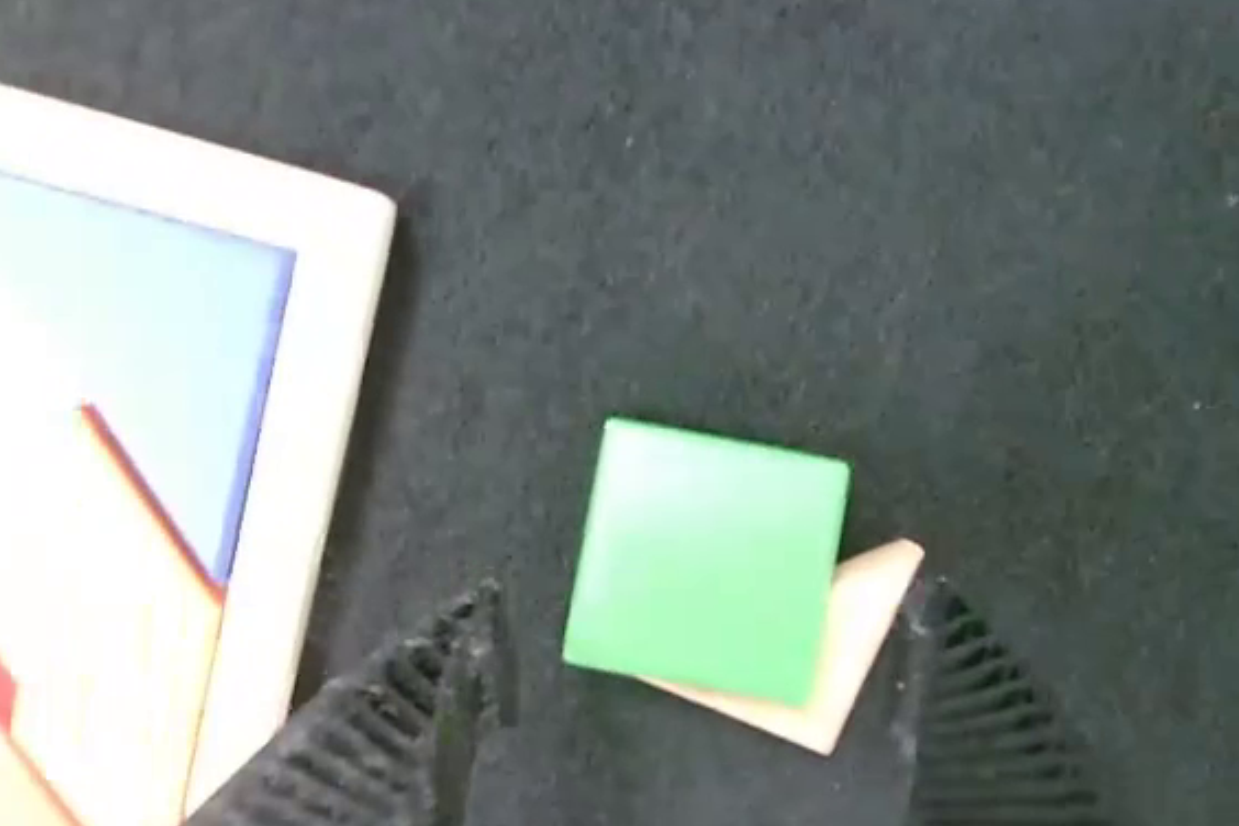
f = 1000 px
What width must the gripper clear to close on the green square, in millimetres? About 34 millimetres, judging by the image.
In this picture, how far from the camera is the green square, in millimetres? It's 138 millimetres away.
